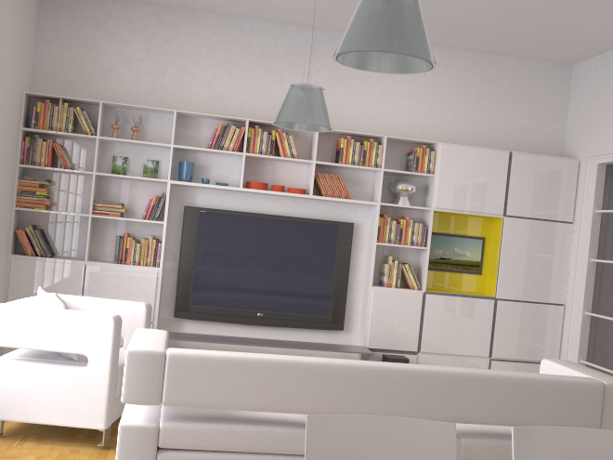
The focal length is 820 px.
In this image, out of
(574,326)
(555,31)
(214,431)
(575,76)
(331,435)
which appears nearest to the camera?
(331,435)

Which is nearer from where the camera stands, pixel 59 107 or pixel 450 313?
pixel 59 107

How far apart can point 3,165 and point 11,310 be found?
214 cm

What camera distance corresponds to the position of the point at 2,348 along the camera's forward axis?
24.5 feet

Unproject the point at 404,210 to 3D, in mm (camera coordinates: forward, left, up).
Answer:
(8283, -989, 196)

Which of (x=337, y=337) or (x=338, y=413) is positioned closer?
(x=338, y=413)

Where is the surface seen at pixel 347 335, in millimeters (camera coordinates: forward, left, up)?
(8210, -415, -1060)

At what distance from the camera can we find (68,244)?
25.6 ft

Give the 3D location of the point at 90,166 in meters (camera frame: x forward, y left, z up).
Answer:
(7.83, 2.03, 0.59)

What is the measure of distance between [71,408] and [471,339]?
4274mm

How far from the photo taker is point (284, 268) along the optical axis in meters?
8.03

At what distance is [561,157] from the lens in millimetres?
8220

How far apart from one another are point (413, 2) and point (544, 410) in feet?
7.01

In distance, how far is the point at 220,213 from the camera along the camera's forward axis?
7929 mm

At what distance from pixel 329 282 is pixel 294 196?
36.9 inches

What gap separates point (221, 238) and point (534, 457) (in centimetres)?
562

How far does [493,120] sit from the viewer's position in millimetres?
8497

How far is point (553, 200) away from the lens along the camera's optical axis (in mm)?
8192

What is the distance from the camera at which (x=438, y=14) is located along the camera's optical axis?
23.8 feet

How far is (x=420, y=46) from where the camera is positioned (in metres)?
3.49

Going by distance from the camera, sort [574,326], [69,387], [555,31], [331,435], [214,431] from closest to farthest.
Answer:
[331,435] < [214,431] < [69,387] < [555,31] < [574,326]

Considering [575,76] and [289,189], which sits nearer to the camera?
[289,189]

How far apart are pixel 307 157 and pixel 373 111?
0.84 meters
